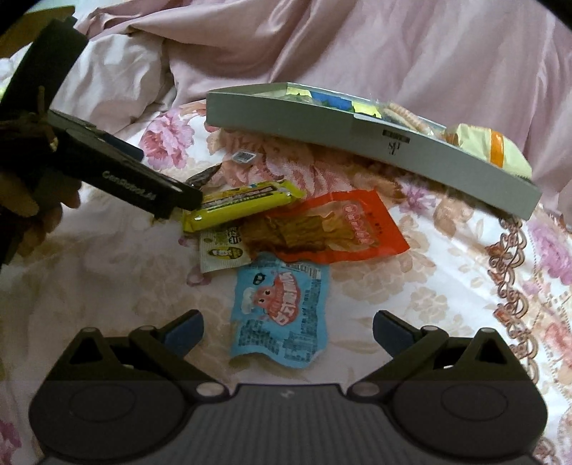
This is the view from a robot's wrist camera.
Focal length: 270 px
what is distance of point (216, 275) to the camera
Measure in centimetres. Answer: Roughly 18.6 centimetres from the viewpoint.
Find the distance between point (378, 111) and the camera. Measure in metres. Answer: Around 0.386 metres.
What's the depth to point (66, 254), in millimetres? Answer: Approximately 166 millimetres.
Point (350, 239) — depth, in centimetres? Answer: I'd estimate 20.8 centimetres.
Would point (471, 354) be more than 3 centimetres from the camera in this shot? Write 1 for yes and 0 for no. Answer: 1
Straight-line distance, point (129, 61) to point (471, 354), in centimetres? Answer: That's roughly 47.6 centimetres.
